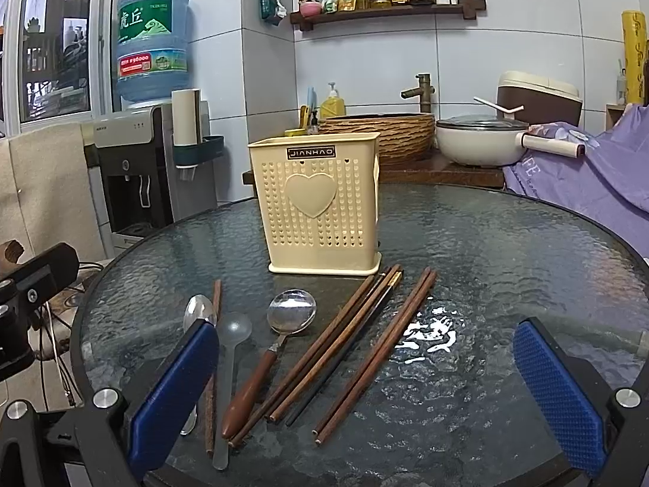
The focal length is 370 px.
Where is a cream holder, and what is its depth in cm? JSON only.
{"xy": [320, 211], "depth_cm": 39.9}
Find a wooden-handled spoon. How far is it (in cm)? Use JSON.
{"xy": [270, 348], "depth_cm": 28.2}
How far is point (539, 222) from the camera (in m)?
0.556
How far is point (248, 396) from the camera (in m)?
0.220
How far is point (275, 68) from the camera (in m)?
1.291
